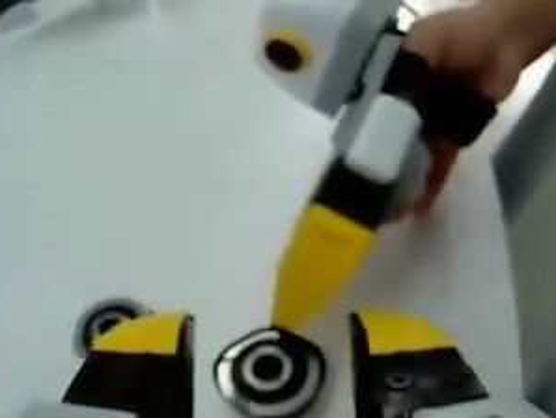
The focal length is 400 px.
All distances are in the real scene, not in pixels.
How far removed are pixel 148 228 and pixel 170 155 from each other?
0.076m

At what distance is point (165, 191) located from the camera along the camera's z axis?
0.875ft

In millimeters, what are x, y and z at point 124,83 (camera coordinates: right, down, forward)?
(-172, -136, 402)

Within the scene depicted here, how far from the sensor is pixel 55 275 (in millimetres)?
218

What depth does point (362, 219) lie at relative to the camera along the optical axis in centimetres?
14.8

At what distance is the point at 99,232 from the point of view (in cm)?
24.2

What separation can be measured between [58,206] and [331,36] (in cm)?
22.4

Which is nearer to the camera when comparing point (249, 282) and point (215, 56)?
point (249, 282)

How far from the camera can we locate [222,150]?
0.964 ft

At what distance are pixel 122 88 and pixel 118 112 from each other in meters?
0.056

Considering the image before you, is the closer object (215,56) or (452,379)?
(452,379)

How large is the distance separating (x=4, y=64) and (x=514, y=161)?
737 millimetres

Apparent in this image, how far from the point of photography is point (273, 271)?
213mm

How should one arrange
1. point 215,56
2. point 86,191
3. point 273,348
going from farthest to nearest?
point 215,56 → point 86,191 → point 273,348

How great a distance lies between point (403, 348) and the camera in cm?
9.2

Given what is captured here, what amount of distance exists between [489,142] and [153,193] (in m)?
0.249

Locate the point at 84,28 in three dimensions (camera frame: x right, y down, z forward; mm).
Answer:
(-352, -312, 602)

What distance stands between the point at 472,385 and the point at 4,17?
1.128m

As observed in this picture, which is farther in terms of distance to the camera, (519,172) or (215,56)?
(215,56)

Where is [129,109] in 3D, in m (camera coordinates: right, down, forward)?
(-0.144, -0.093, 0.357)

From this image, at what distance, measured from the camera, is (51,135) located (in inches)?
13.35

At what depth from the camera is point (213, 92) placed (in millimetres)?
364

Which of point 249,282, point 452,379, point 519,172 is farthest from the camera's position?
point 519,172
